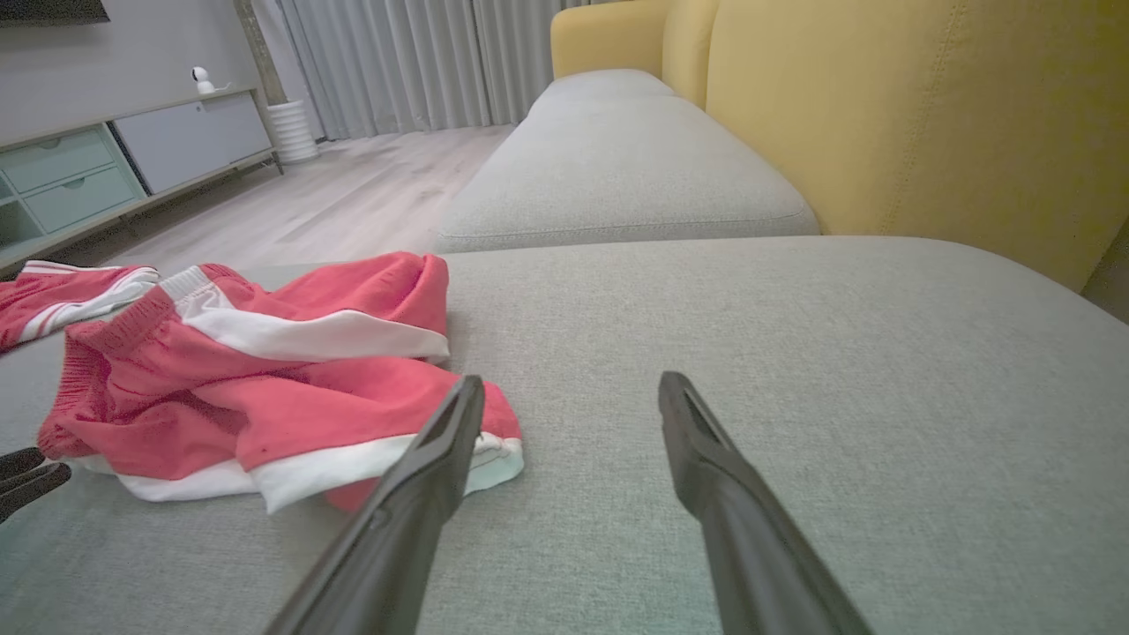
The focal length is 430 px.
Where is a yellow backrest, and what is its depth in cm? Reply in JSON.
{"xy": [883, 115], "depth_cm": 47.5}
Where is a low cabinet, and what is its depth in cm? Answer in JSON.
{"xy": [131, 151], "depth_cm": 177.8}
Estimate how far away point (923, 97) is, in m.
0.429
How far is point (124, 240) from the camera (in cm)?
191.7
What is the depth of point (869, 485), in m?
0.185
